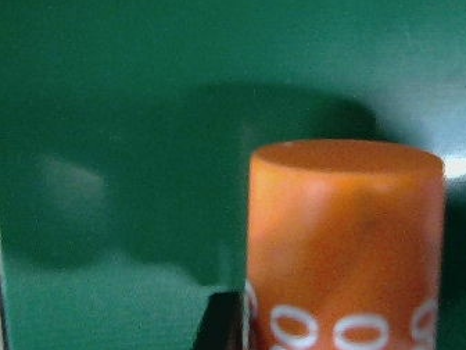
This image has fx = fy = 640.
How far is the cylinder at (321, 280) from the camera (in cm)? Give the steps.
True size ≈ 4.2 cm
Opposite edges: (247, 277), (437, 285)
Size in the image = sqrt((437 - 247)^2 + (285 - 277)^2) = 190 px
Distance from the camera = focal length * true size / size in the image = 640 * 4.2 / 190 = 14.1 cm
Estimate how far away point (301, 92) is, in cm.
17.3
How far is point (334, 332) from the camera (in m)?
0.132
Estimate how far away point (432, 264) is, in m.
0.142
